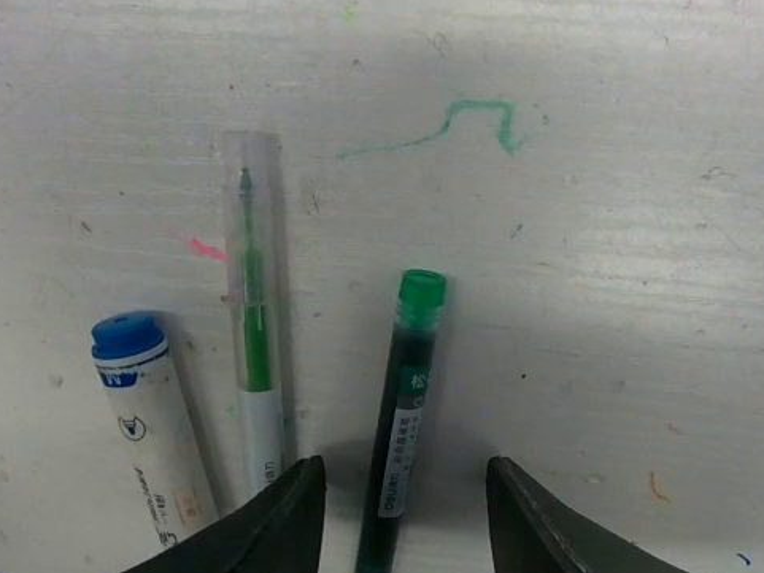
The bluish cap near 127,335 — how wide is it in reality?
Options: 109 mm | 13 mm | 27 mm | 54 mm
13 mm

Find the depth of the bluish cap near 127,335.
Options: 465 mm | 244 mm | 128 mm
128 mm

